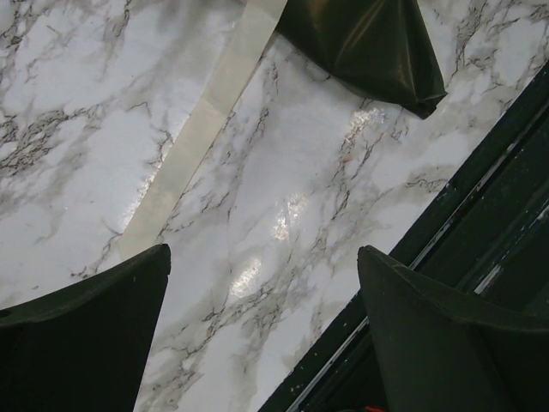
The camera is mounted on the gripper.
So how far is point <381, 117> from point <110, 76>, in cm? 22.2 centimetres
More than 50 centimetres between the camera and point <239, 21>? No
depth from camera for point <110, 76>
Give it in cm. 25.6 centimetres
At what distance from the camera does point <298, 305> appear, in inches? 12.5 inches
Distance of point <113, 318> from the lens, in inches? 3.9 inches
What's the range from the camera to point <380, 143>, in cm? 29.4 centimetres
